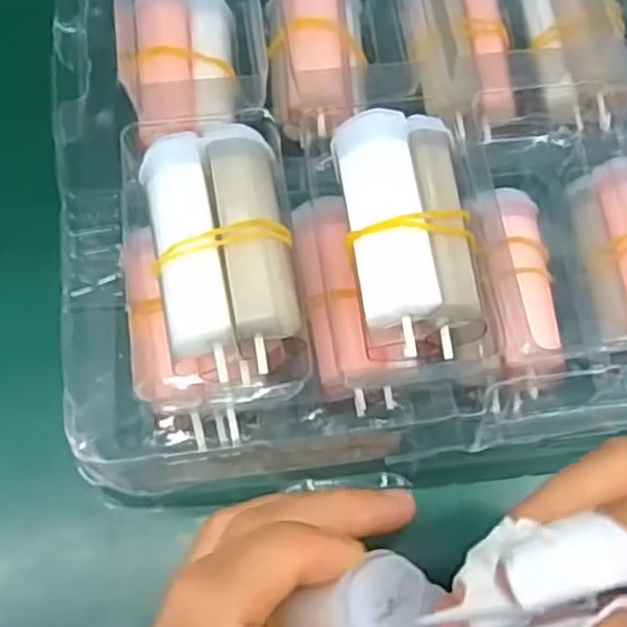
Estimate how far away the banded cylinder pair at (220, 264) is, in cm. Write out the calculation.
Endpoints: (218, 124), (263, 373)
Real size: about 7.0 cm
Apparent size = sqrt((263 - 218)^2 + (373 - 124)^2) = 253 px
Focal length: about 750 px
Depth = focal length * real size / apparent size = 750 * 7.0 / 253 = 20.8 cm
